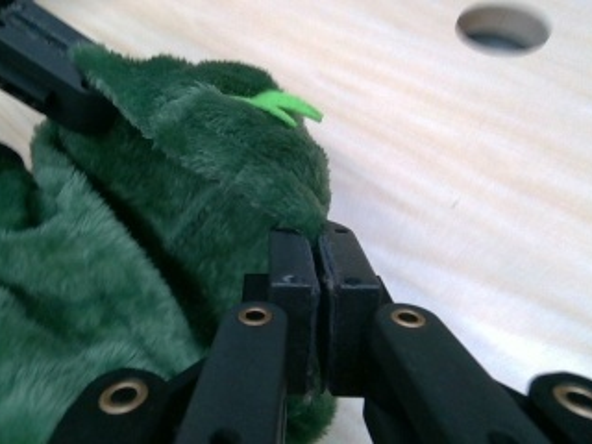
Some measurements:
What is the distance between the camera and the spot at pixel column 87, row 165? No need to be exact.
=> Depth: 12 cm.
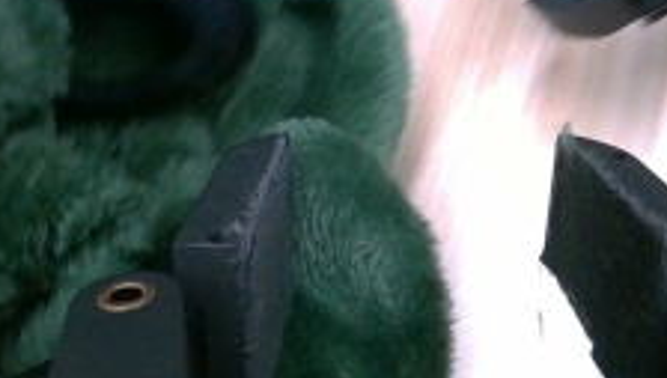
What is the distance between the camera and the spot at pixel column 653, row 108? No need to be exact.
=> Depth: 16 cm.
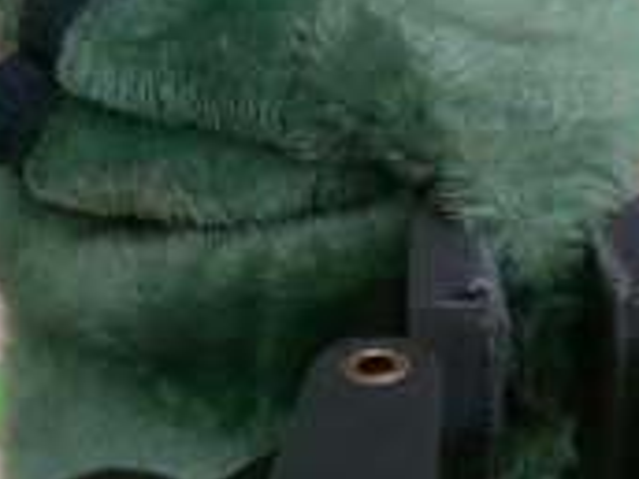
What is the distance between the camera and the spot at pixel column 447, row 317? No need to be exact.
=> Depth: 8 cm.
